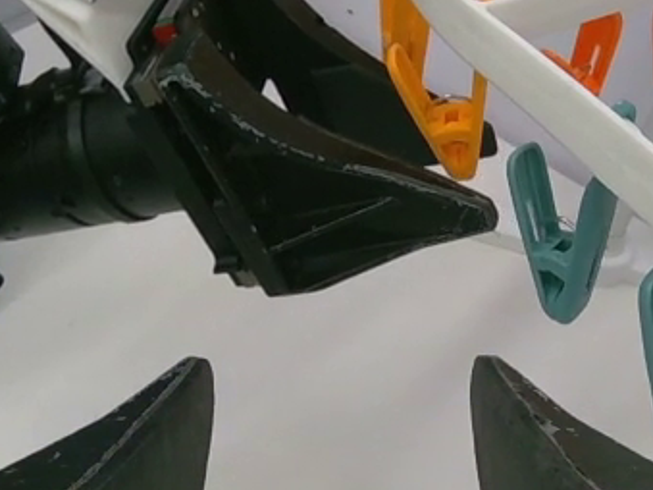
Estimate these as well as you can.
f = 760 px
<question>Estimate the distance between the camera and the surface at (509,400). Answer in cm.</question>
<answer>About 11.7cm</answer>
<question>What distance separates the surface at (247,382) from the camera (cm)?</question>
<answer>About 56.6cm</answer>
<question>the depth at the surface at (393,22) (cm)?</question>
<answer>About 23.9cm</answer>
